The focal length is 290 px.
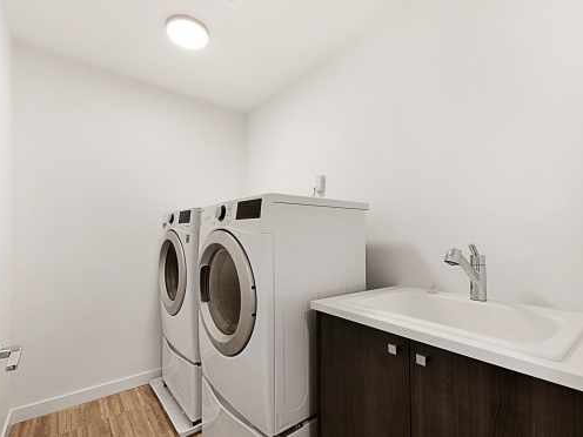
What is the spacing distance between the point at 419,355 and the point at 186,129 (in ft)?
8.15

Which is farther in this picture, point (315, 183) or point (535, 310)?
point (315, 183)

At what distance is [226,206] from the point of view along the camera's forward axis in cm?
138

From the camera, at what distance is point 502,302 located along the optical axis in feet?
4.05

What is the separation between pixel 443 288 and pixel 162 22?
2.20 metres

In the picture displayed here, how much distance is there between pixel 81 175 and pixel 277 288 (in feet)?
6.07

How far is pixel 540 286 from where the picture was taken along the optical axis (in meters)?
1.17

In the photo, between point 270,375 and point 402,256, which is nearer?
point 270,375

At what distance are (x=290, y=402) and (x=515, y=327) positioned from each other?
91 cm

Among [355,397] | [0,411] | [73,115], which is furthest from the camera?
[73,115]

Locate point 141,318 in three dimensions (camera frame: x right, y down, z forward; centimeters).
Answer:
(-120, 80, 225)

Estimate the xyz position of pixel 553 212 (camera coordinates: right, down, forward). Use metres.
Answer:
(1.01, -0.03, 1.14)

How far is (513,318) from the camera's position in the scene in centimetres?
111

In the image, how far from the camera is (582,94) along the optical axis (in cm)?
109

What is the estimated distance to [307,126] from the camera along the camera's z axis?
2.28 m

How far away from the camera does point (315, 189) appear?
2.11 metres

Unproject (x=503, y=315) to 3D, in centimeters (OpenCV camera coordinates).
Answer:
(82, 38, 113)

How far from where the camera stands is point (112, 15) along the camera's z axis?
166cm

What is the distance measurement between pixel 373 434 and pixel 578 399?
60cm

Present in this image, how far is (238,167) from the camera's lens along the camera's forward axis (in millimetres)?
2930

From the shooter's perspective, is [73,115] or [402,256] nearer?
[402,256]

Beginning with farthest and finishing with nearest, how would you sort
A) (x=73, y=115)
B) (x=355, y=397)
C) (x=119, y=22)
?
(x=73, y=115) → (x=119, y=22) → (x=355, y=397)

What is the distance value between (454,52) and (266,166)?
5.50ft
